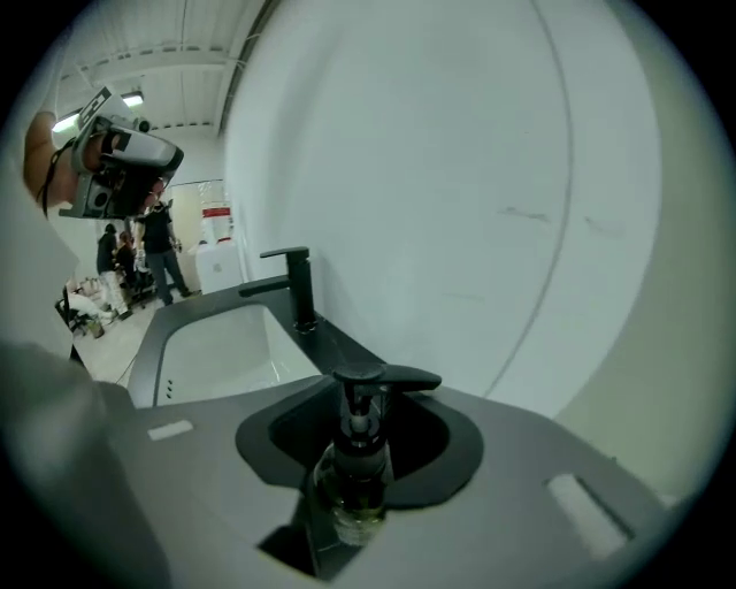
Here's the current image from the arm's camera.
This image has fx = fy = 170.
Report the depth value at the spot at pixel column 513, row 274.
approximately 14.3cm

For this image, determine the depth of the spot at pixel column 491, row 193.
approximately 13.6cm

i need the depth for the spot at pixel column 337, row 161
approximately 26.6cm

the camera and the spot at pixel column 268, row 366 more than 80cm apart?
no

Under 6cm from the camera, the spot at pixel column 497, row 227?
no

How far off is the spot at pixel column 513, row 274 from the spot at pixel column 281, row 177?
approximately 60.7cm

